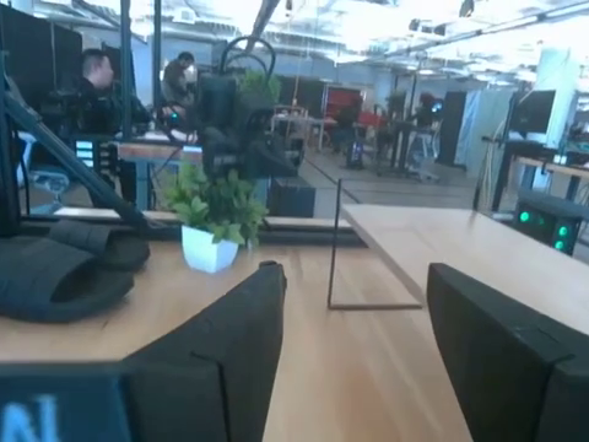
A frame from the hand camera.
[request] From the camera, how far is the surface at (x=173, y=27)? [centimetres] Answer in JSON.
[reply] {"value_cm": 371.8}
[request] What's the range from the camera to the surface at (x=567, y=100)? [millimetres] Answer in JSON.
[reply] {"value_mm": 3226}
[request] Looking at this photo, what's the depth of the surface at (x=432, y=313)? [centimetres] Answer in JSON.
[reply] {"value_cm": 9.8}
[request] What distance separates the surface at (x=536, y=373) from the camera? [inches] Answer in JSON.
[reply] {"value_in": 2.3}
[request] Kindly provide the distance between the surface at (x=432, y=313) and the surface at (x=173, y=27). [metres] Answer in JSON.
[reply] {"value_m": 4.196}
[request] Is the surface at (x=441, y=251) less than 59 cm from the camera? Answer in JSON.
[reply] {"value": true}
